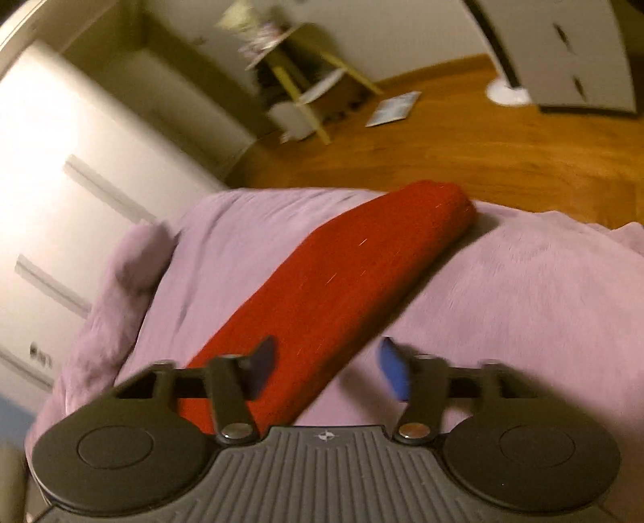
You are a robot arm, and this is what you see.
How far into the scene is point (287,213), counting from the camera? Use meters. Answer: 0.400 m
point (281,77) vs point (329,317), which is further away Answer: Point (281,77)
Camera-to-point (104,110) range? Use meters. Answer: 1.360 m
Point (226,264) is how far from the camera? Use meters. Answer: 0.457 m
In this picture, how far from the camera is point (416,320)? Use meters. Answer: 0.171 m
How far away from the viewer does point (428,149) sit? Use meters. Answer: 1.124 m
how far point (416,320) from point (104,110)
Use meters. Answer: 2.223 m
